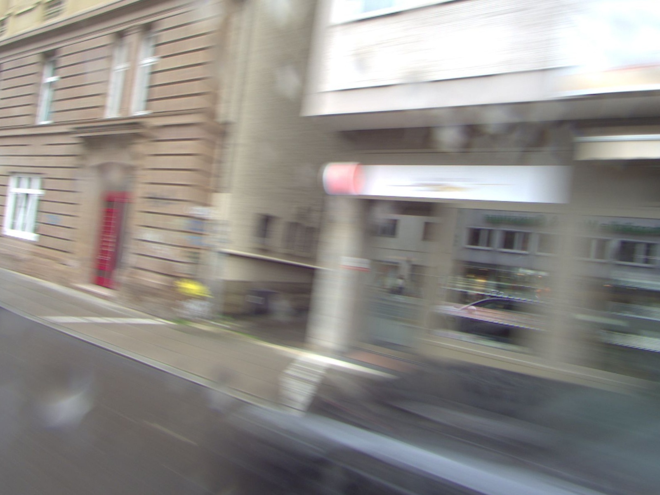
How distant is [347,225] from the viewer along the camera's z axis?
6.58 meters

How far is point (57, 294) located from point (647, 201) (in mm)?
10460

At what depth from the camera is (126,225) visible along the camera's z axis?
28.4ft

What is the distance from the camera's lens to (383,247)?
7.89 m

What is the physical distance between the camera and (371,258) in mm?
7007

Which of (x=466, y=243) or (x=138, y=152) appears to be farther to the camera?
(x=466, y=243)

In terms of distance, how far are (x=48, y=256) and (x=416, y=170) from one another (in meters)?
9.34

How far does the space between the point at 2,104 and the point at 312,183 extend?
32.2ft

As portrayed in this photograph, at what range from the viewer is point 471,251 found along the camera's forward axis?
39.3 feet

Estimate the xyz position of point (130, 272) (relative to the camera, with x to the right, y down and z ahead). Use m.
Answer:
(-4.21, 0.50, 8.35)

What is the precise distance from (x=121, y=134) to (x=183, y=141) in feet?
5.18

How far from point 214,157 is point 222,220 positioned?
129cm

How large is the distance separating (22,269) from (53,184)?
7.89 ft

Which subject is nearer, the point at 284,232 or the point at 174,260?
the point at 174,260

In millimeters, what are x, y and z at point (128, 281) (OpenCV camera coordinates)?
(-4210, 691, 8276)

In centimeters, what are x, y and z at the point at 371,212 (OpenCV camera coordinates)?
(71, -58, 707)

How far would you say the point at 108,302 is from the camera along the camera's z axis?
333 inches

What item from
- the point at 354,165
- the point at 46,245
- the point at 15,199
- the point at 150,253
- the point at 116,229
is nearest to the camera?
the point at 354,165

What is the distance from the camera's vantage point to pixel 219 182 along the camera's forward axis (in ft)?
27.8

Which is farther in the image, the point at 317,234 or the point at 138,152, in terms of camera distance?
the point at 317,234

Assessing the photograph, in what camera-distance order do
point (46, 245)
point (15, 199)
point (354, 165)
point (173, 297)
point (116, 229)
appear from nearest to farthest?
point (354, 165) < point (173, 297) < point (116, 229) < point (46, 245) < point (15, 199)

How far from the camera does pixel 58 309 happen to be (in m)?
7.31

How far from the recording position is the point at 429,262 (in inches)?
256
